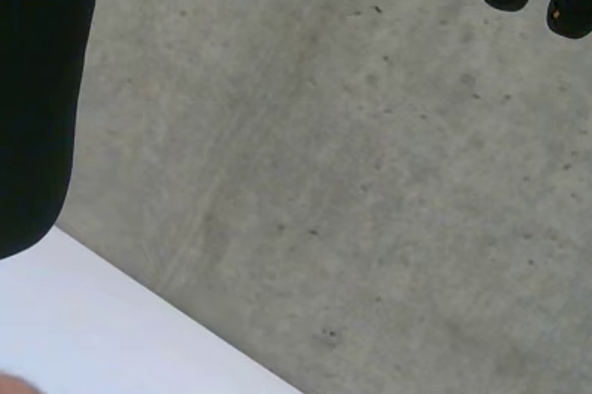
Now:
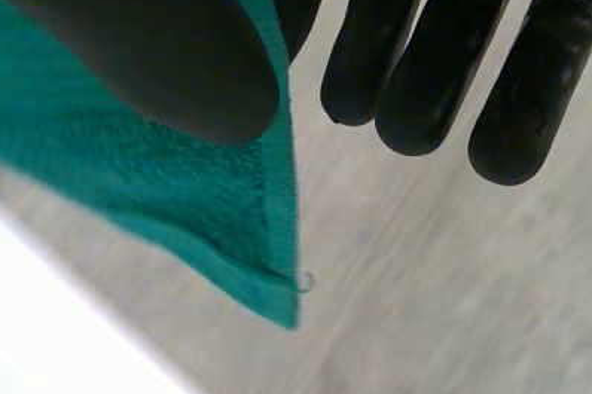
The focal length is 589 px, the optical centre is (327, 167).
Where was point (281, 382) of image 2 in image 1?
[170, 234]
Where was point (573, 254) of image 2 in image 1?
[408, 104]
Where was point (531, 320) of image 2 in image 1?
[376, 160]
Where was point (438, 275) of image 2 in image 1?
[300, 130]
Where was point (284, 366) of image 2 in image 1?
[172, 220]
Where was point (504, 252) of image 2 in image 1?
[354, 105]
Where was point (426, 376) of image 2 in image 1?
[293, 215]
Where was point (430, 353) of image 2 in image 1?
[296, 195]
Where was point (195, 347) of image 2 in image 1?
[89, 213]
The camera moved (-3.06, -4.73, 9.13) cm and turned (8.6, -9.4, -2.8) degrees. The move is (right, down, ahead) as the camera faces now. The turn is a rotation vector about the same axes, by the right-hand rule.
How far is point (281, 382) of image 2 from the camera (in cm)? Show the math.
In image 1: (170, 234)
Lens distortion: small
Without the rotation = (170, 234) rotated by (-8.6, 9.4, 2.8) degrees = (262, 317)
Disparity in y = 317 - 382 = -65 px
Pixels from centre = 317 - 167 = 150 px
Depth = (focal length * move down - pixels from centre * move ahead) / disparity = (589 * (-4.73) - 150 * 9.13) / (-65) = (-2785.97 - 1369.5) / (-65) = -4155.47 / (-65) = 63.9 cm
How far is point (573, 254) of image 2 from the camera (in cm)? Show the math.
In image 1: (408, 104)
Lens distortion: small
Without the rotation = (408, 104) rotated by (-8.6, 9.4, 2.8) degrees = (510, 199)
Disparity in x = 510 - 573 = -63 px
Pixels from centre = 510 - 327 = 183 px
Depth = (focal length * move right - pixels from centre * move ahead) / disparity = (589 * (-3.06) - 183 * 9.13) / (-63) = (-1802.34 - 1670.79) / (-63) = -3473.13 / (-63) = 55.1 cm
